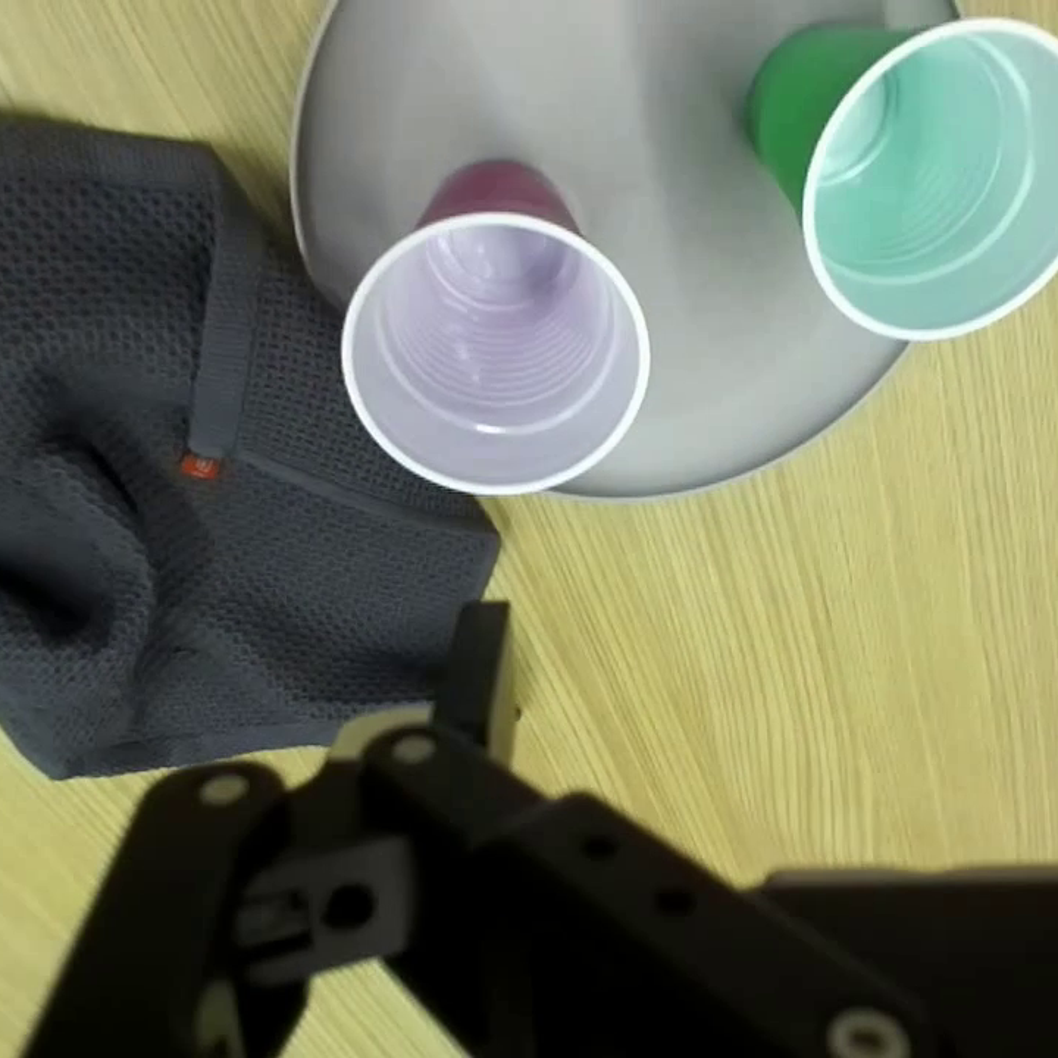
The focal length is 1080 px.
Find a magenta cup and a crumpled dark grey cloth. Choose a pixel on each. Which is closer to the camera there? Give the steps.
Magenta cup: at (495, 353), depth ≈ 42.5 cm
Crumpled dark grey cloth: at (49, 338), depth ≈ 38.3 cm
Comparison: 38.3 < 42.5
Closer to the camera: crumpled dark grey cloth
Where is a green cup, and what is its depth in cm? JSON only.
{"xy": [951, 182], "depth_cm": 37.1}
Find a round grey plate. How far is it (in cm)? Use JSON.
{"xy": [679, 353], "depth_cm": 45.7}
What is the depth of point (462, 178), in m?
0.388
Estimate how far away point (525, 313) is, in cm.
43.5
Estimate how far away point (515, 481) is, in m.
0.352
